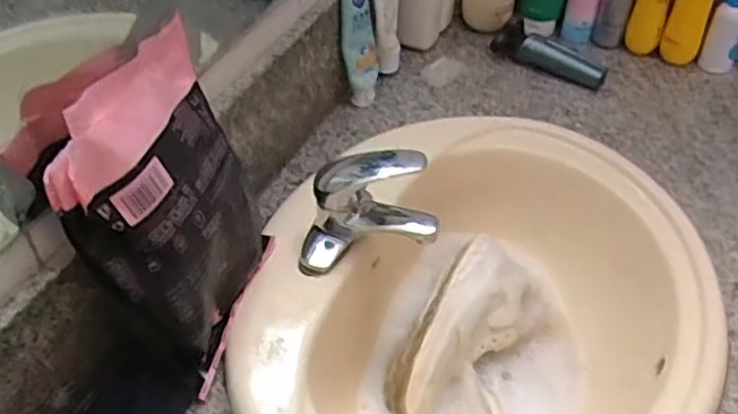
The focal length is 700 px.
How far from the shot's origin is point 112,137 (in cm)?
51.0

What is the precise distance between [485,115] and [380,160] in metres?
0.242

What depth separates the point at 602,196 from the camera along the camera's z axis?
31.53 inches

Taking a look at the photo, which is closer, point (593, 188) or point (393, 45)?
point (593, 188)

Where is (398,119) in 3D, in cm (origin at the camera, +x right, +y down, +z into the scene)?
(3.9, -11.5, 91.8)

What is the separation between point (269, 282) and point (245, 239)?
5.4cm

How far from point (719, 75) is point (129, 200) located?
0.812 metres

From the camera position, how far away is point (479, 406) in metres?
0.714

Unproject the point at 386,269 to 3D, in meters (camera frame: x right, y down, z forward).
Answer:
(0.021, 0.075, 0.834)

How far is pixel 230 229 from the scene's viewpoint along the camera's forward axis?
63.7 cm

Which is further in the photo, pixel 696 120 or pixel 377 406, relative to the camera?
pixel 696 120

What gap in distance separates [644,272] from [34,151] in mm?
595

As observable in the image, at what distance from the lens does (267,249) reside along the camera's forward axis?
0.726 meters

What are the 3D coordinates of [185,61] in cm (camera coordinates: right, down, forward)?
(-15.7, -12.4, 59.7)

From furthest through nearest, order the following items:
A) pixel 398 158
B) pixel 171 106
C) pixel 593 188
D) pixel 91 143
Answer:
1. pixel 593 188
2. pixel 398 158
3. pixel 171 106
4. pixel 91 143

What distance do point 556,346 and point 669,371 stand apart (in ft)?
0.522

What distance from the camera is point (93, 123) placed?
0.496 metres

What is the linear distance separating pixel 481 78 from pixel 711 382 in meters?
0.511

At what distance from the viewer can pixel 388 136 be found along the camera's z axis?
0.856 m

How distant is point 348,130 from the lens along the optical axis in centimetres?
89.0

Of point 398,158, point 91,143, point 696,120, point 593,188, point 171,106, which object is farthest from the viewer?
point 696,120

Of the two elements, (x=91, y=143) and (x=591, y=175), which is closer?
(x=91, y=143)

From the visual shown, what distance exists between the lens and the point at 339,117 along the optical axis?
90.5 cm
